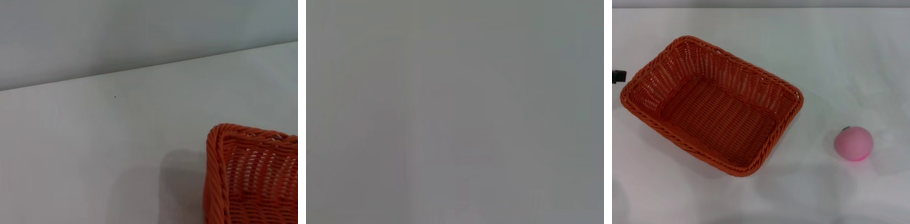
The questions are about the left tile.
the orange basket seen at 265,185 observed depth (centimetres):
37
range to the spot at 238,26 (centimetres):
56
the spot at 50,154/the spot at 82,44 closer to camera:
spot at 50,154
sensor-to-spot at 146,154 distance (centimetres):
40
the spot at 247,199 depth estimate (centimetres):
37
